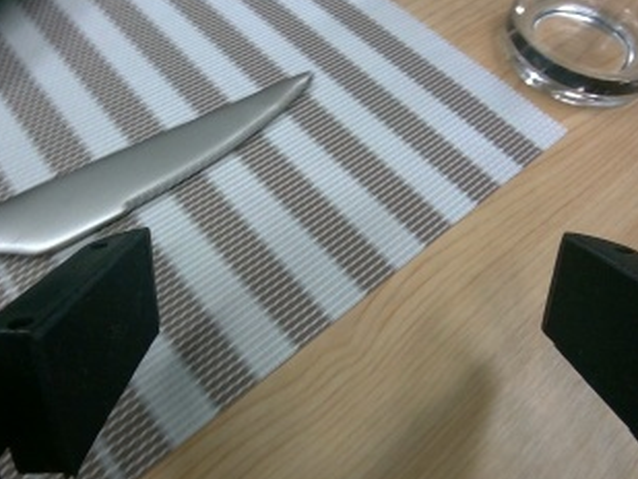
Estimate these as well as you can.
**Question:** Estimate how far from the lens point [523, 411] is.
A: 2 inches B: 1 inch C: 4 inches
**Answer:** C

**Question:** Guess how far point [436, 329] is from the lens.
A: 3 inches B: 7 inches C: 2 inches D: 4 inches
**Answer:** D

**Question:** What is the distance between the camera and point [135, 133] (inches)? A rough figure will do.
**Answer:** 5 inches

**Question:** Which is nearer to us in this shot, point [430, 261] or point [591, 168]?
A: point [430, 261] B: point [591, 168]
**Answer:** A

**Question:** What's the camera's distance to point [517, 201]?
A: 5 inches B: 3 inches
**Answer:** A

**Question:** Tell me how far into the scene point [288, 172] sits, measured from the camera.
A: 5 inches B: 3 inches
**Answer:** A

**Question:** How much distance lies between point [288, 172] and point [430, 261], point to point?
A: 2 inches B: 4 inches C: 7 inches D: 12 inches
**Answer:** A

